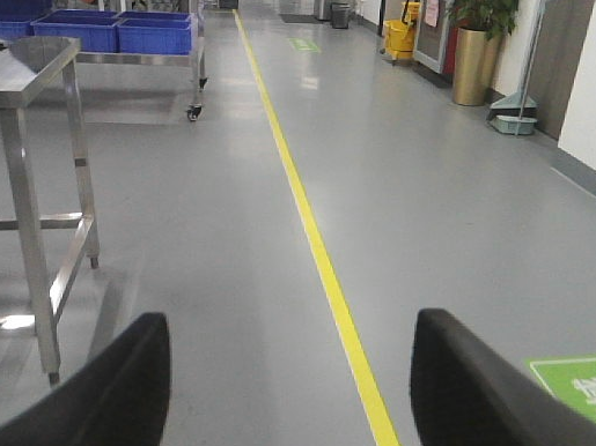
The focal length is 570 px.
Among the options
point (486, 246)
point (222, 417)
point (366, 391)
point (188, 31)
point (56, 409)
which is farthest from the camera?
point (188, 31)

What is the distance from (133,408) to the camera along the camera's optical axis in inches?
3.73

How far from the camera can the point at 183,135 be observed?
325.6 cm

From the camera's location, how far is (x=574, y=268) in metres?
2.195

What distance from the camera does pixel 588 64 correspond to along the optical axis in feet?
9.309

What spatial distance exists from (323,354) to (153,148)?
1813 millimetres

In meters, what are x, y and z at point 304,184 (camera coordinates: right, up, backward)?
(0.035, 0.188, -2.755)

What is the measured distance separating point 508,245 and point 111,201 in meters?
1.650

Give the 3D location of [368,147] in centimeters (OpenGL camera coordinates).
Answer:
(40.8, 43.7, -327.9)

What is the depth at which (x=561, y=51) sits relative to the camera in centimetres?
346.6

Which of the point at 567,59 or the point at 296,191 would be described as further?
the point at 567,59

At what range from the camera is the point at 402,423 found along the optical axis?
4.748 feet

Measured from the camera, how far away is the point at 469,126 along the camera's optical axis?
3.753m

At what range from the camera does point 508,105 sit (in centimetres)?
366.8

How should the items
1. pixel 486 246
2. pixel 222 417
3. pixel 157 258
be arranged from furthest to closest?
pixel 486 246
pixel 157 258
pixel 222 417

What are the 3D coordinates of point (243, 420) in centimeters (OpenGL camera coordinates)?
(-13.3, -48.4, -142.3)

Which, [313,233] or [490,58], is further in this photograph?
[490,58]

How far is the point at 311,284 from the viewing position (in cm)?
197.5

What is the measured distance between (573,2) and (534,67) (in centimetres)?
48.7

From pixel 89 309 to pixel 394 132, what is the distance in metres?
2.344

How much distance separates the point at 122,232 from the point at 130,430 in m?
2.171

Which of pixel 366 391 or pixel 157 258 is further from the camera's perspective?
pixel 157 258

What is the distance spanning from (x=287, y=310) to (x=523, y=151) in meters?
2.154
